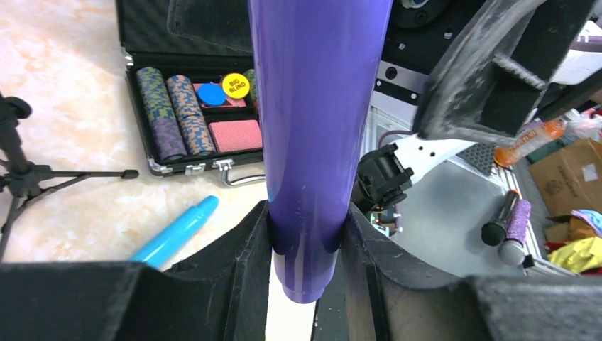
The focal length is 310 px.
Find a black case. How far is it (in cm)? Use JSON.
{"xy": [197, 60], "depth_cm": 56.9}
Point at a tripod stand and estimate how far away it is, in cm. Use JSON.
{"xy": [23, 177], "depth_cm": 32.2}
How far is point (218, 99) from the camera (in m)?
0.558
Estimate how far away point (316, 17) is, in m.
0.062
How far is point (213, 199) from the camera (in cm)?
45.9
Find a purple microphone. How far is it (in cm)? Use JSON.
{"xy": [510, 251], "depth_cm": 66.4}
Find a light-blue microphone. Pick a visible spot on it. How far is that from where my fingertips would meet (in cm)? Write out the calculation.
Where the fingertips would meet: pixel (306, 210), depth ≈ 14.9 cm
Light-blue microphone: pixel (164, 245), depth ≈ 38.4 cm
Forward = object depth - fingertip depth = 38.4 - 14.9 = 23.5 cm
Right of the fingertips ≈ -17.8 cm
Down from the fingertips ≈ 7.5 cm
Distance = √(forward² + right² + down²) = √(23.5² + (-17.8)² + 7.5²) = 30.4 cm
